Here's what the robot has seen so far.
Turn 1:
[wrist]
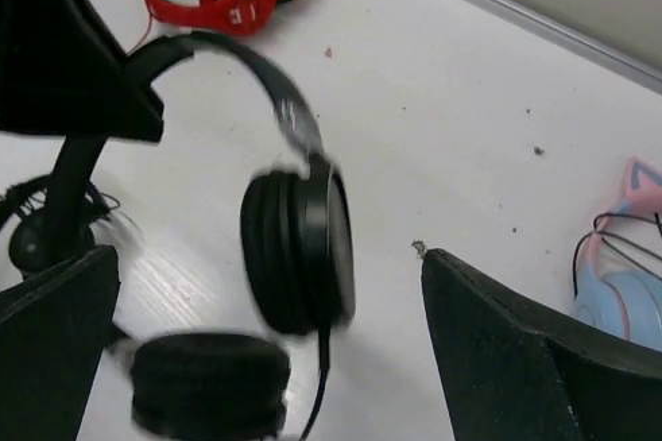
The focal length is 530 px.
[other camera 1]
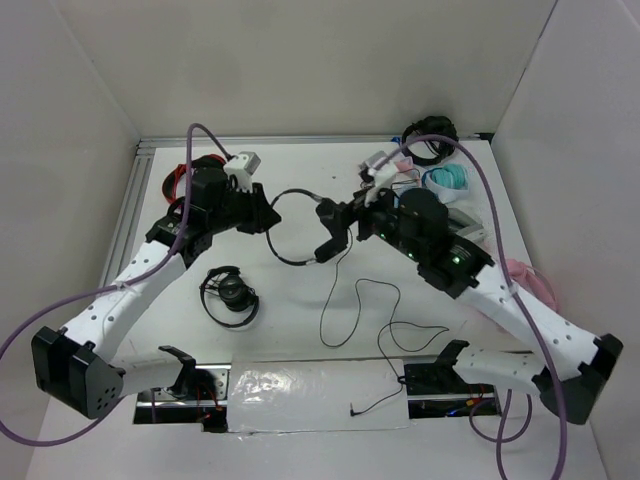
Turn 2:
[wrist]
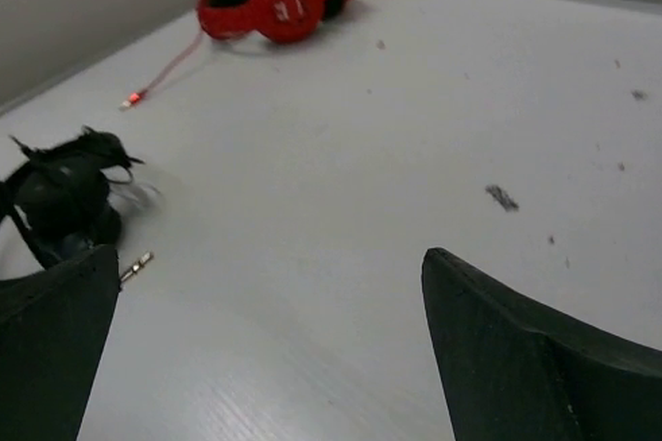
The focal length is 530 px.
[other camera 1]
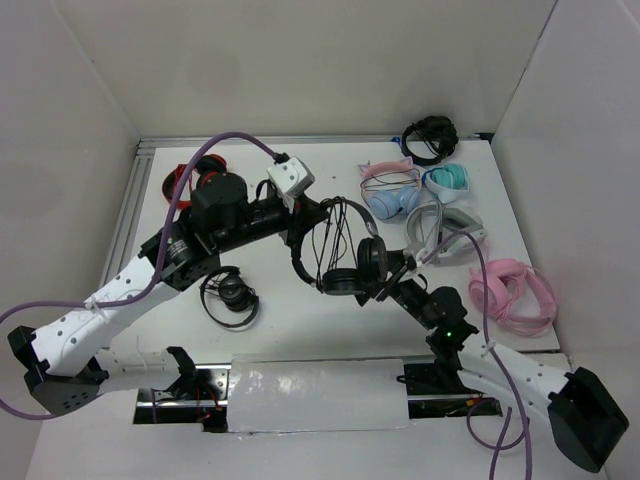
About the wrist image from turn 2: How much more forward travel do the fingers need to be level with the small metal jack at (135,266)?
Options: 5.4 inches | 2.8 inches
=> 5.4 inches
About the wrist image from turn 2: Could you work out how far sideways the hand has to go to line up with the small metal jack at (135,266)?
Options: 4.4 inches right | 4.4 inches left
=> 4.4 inches left
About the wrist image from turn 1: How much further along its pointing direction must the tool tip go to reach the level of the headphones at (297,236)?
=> 1.0 inches.
